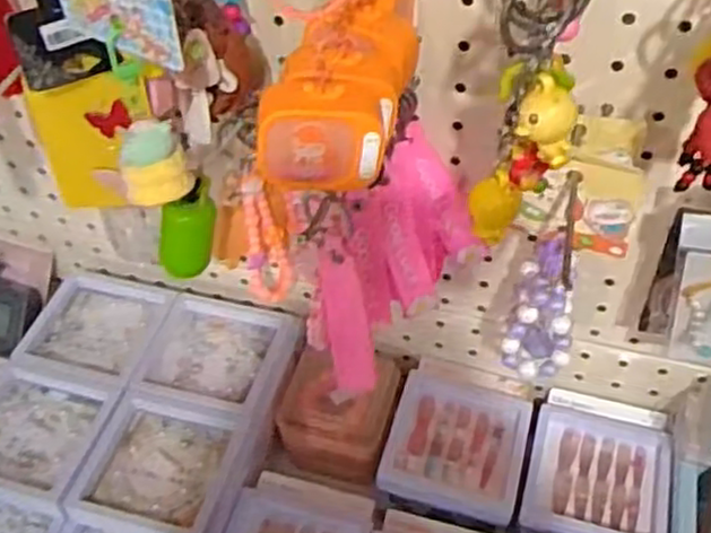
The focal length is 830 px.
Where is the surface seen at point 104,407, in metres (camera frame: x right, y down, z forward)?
(-0.165, 0.092, 0.540)

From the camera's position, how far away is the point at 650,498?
1.781 feet

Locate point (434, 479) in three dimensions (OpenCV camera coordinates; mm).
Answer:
(52, 141, 550)

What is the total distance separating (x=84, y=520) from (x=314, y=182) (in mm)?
303

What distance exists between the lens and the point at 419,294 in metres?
0.460

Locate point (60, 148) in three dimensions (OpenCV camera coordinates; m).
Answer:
(-0.158, -0.063, 0.443)

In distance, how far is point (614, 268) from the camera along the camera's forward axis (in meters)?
0.501

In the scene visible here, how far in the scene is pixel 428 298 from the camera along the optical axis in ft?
1.531

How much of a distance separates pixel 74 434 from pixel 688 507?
15.36 inches

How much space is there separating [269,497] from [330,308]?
0.203 meters

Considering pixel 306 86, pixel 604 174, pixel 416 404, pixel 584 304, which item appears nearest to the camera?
pixel 306 86

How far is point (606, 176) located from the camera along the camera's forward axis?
1.244 feet

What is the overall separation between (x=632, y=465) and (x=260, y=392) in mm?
253

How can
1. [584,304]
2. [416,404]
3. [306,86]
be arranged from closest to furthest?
[306,86] → [584,304] → [416,404]

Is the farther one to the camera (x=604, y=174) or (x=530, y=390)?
(x=530, y=390)

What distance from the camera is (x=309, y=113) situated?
0.309 meters

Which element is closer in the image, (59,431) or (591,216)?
(591,216)

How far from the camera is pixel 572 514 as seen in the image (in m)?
0.538

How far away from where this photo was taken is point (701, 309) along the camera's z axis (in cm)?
43.3

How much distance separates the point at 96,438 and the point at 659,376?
0.370 m

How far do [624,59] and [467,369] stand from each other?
275mm

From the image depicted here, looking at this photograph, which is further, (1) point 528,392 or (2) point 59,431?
(1) point 528,392

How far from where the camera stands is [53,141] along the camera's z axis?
0.438 meters
